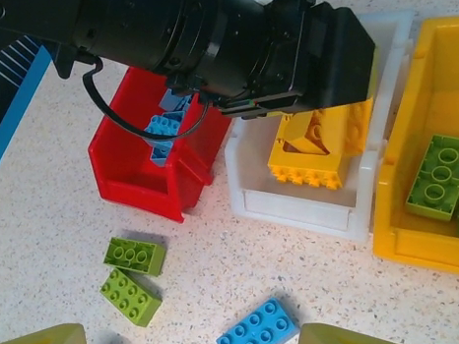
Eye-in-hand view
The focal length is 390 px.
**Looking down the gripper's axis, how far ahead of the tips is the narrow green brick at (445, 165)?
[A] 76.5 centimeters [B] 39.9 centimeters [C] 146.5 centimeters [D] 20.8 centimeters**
[D]

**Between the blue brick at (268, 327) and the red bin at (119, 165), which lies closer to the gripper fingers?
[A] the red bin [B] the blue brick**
[B]

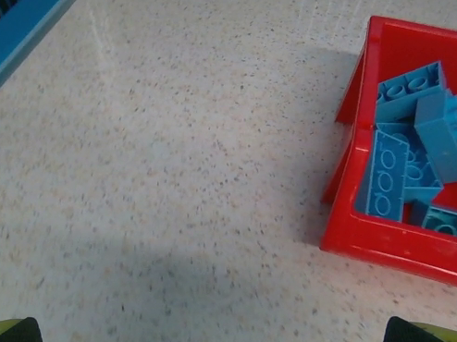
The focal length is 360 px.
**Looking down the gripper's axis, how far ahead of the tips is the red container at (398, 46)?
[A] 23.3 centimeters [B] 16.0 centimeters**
[A]

